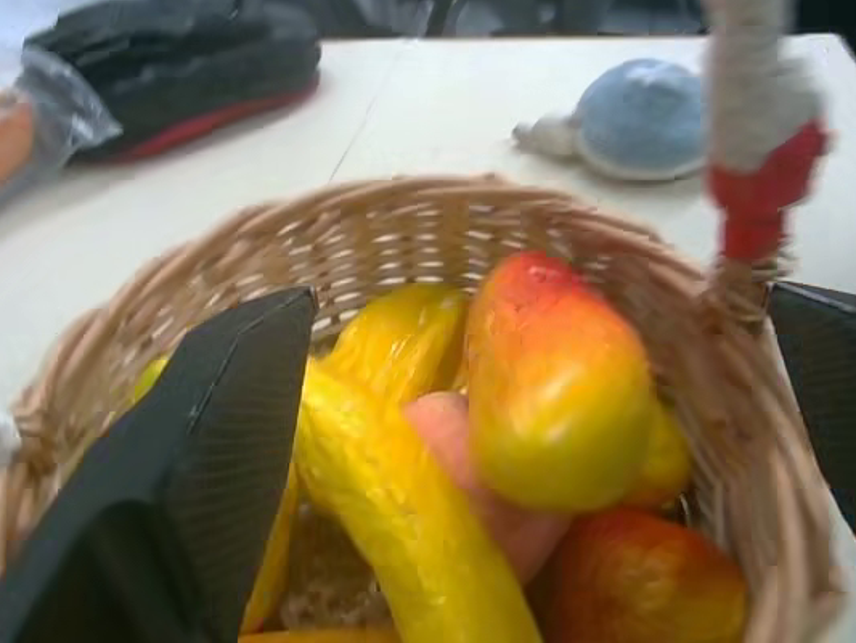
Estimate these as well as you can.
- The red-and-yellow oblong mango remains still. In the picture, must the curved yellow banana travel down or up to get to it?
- Up
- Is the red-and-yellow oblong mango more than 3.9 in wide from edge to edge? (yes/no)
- No
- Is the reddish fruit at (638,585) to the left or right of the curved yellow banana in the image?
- Right
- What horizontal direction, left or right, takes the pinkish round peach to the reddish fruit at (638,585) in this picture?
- Right
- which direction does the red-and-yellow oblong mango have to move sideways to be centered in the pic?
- Left
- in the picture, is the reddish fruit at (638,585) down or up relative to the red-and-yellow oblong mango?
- Down
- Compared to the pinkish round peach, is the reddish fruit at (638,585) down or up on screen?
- Down
